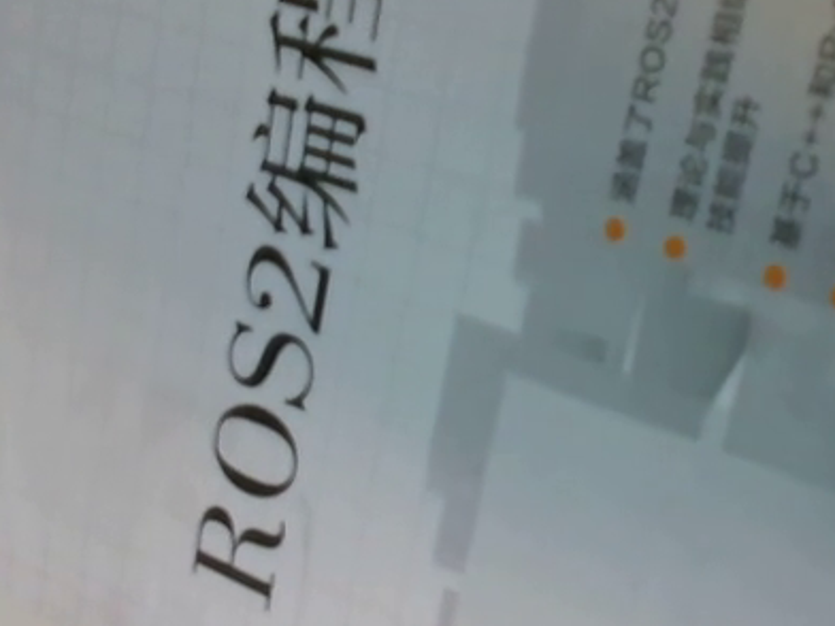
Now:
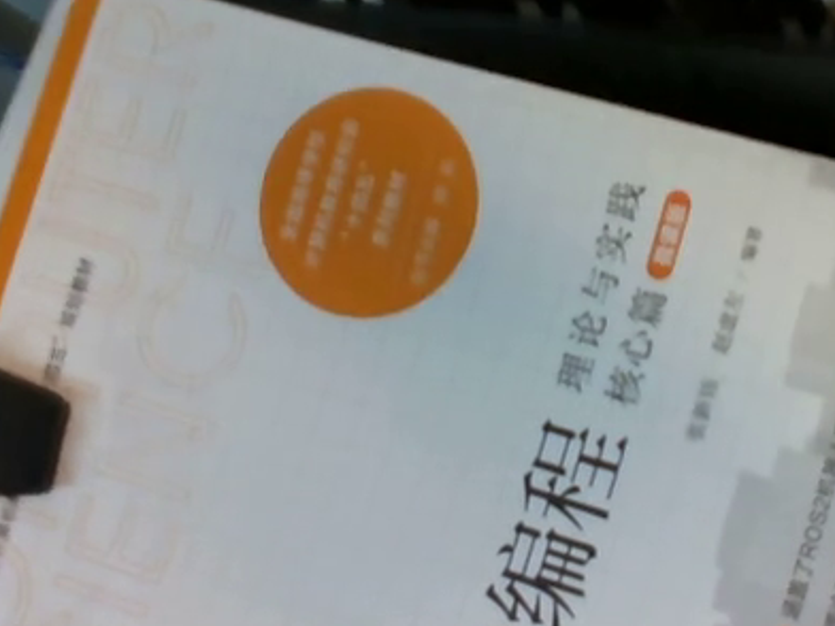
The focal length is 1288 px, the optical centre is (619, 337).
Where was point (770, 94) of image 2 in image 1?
out of view
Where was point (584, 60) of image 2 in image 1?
out of view
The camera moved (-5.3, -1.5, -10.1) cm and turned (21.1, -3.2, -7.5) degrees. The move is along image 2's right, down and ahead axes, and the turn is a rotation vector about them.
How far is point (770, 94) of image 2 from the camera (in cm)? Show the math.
Match in image 1: out of view, so can't triangulate
Depth ~ 26.9 cm
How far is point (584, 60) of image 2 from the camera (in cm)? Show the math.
Match in image 1: out of view, so can't triangulate
Depth ~ 28.3 cm
